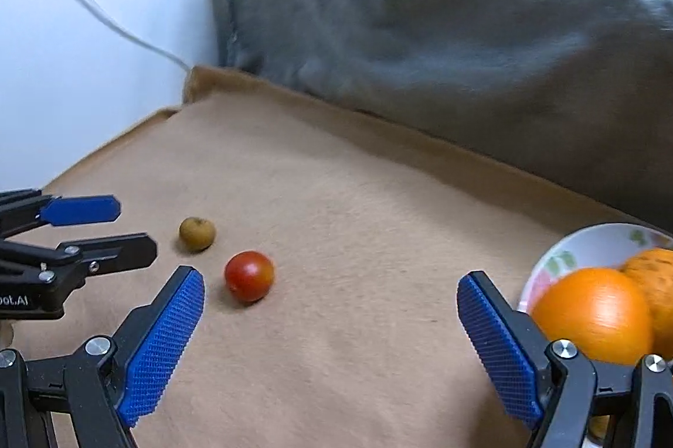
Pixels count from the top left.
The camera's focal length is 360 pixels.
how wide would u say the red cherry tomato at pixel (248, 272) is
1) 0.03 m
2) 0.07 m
1) 0.03 m
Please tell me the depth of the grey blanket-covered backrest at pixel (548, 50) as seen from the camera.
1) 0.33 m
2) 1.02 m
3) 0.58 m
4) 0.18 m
4) 0.18 m
